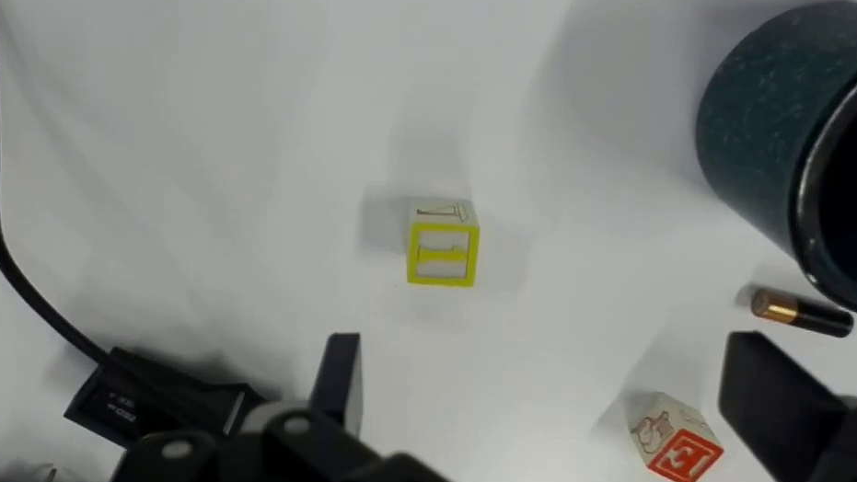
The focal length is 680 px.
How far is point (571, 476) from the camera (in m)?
0.389
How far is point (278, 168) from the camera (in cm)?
30.5
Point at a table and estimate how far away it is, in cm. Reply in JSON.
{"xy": [213, 112], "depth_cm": 29.3}
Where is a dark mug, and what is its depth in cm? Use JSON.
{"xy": [778, 112], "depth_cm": 23.7}
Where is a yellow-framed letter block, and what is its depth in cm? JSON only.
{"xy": [442, 246], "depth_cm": 30.0}
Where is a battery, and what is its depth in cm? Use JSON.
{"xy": [802, 310], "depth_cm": 32.9}
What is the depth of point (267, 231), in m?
0.318
